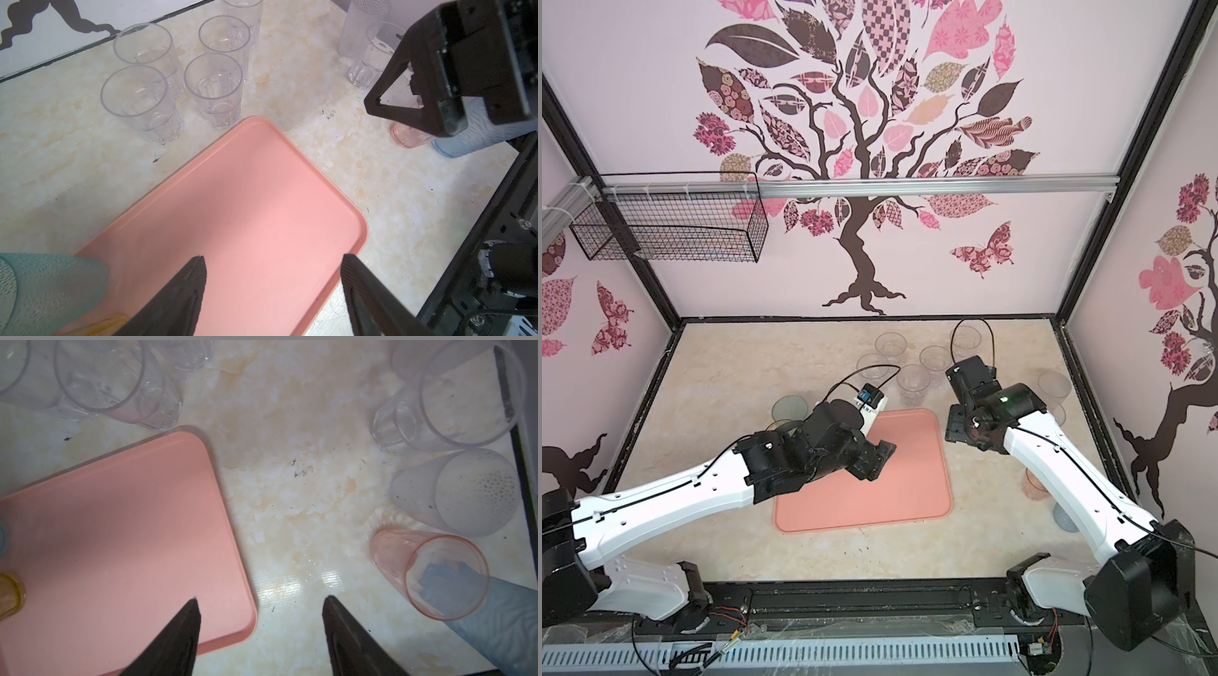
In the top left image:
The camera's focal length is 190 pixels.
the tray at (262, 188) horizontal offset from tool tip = left 0.012 m
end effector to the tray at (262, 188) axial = 0.193 m
